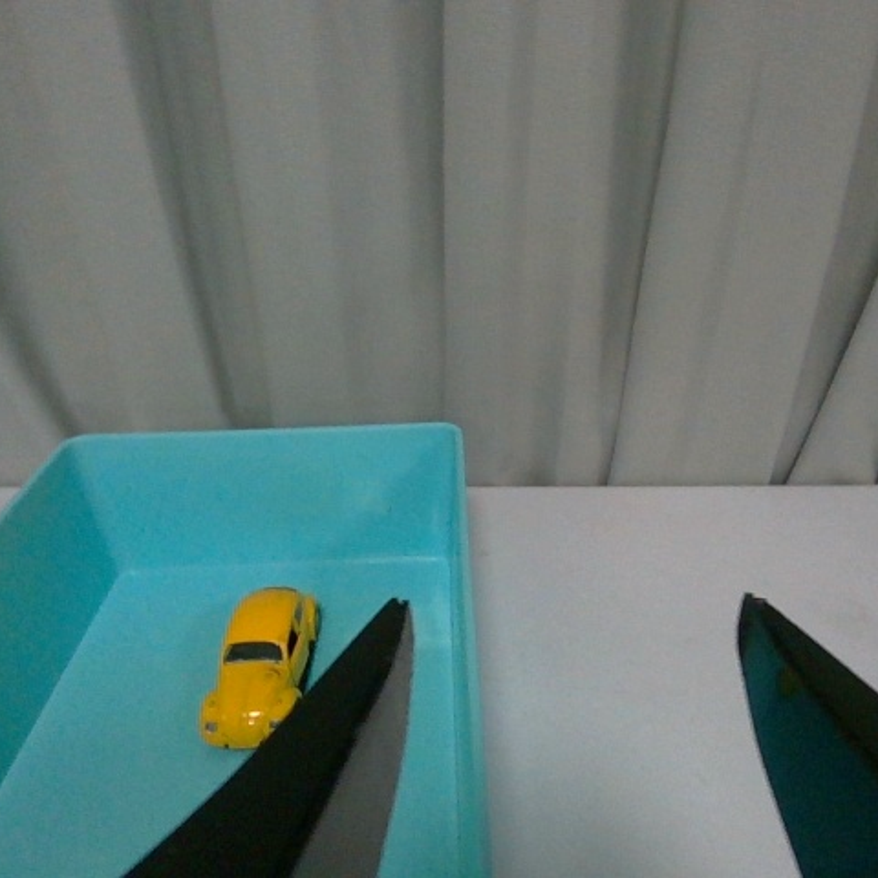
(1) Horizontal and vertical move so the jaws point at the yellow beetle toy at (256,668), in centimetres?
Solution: Left 13.0 cm / down 21.1 cm
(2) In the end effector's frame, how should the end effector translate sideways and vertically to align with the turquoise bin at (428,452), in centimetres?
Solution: Left 5.1 cm / down 16.3 cm
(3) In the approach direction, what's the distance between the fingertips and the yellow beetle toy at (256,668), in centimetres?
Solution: 18.7 cm
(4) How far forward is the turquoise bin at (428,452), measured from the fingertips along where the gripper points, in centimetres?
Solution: 32.0 cm
